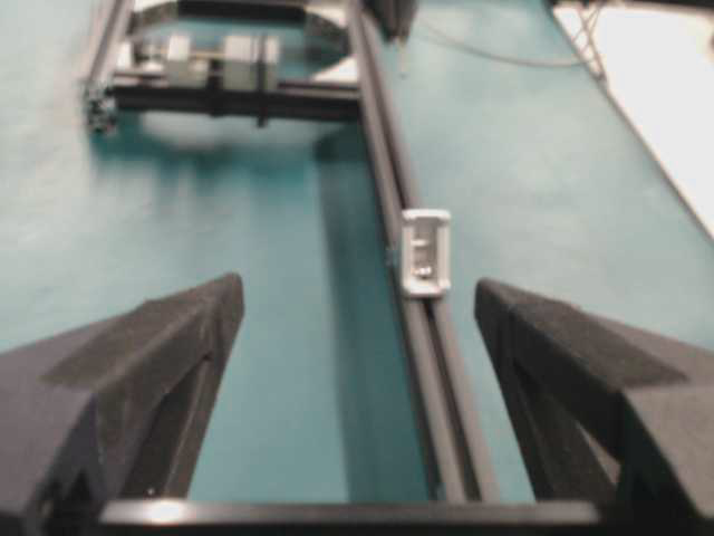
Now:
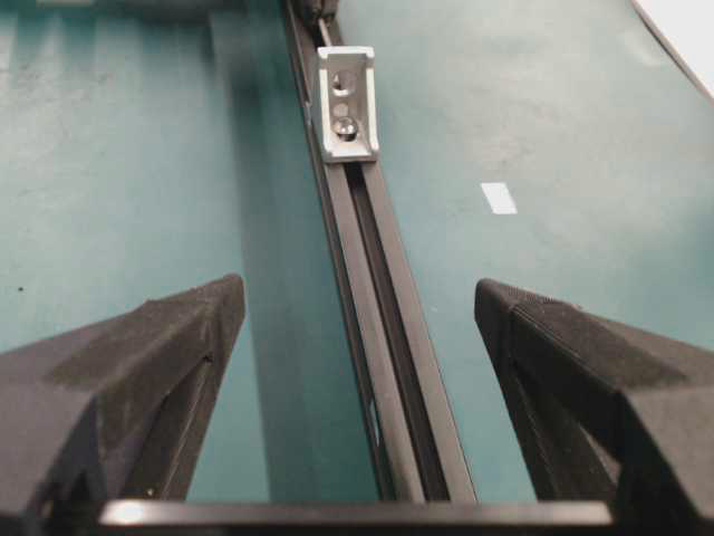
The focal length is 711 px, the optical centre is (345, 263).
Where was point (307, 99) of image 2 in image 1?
[389, 245]
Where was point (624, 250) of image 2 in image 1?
hidden
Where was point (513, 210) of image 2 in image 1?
hidden
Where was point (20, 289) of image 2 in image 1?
hidden
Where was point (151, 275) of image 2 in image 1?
[265, 376]
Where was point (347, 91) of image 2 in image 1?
[422, 241]
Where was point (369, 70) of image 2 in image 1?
[440, 229]
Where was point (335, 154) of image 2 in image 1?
[411, 291]
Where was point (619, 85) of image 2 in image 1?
[641, 234]
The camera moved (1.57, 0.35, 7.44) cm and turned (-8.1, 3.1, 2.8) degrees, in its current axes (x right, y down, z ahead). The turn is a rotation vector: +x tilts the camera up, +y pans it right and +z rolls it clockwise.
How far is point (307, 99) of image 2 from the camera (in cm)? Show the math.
Match in image 1: (389, 245)
Lens distortion: small
Without the rotation = (389, 245) rotated by (8.1, -3.1, -2.8) degrees = (347, 142)
Parallax in y = 142 − 99 = 43 px
Pixels from centre = 142 − 263 = -121 px
Depth = (focal length × move down − pixels from centre × move ahead) ÷ parallax = (711 × 0.35 − (-121) × 7.44) ÷ 43 = (248.85 − (-900.24)) ÷ 43 = 1149.09 ÷ 43 = 26.7 cm
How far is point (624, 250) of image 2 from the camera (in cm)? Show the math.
Match in image 1: hidden, so can't triangulate
Depth by eye ≈ 28.1 cm
